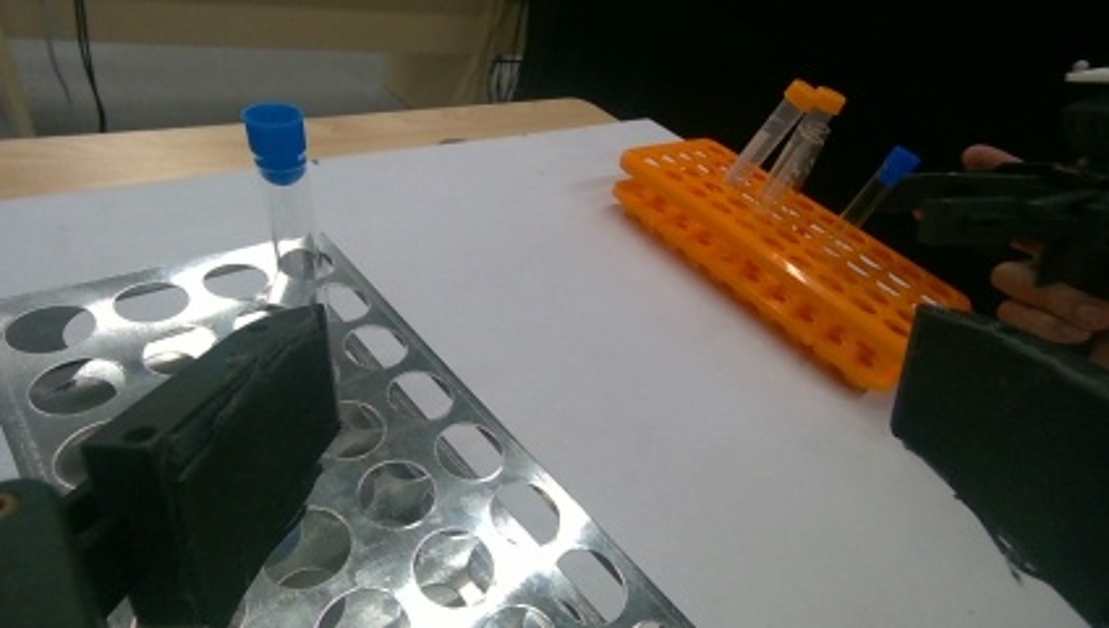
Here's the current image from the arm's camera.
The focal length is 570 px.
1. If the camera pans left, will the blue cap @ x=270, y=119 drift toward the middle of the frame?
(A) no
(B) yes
B
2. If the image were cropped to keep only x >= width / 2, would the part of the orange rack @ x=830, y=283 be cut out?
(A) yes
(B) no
B
